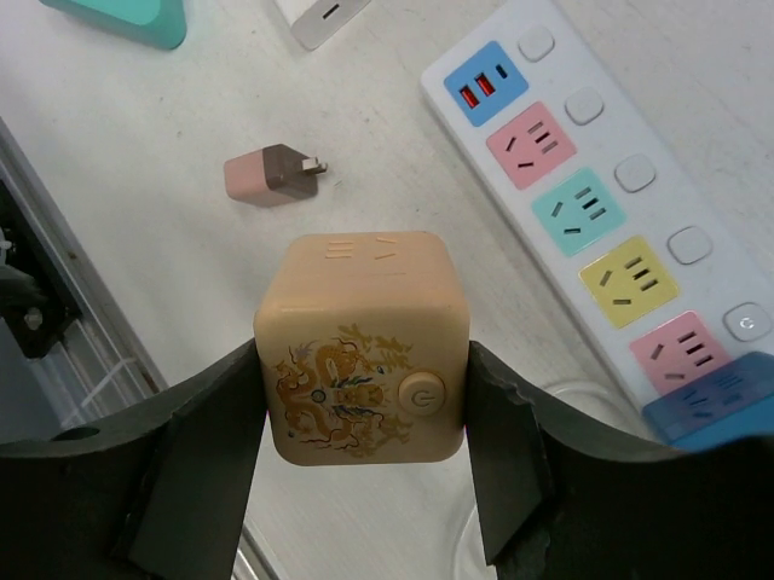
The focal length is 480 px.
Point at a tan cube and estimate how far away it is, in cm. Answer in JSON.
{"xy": [364, 317], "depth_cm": 12.1}
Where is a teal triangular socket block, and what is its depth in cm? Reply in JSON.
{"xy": [154, 23], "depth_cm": 33.2}
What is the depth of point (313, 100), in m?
0.32
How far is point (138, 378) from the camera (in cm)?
37.8
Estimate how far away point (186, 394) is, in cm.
9.7
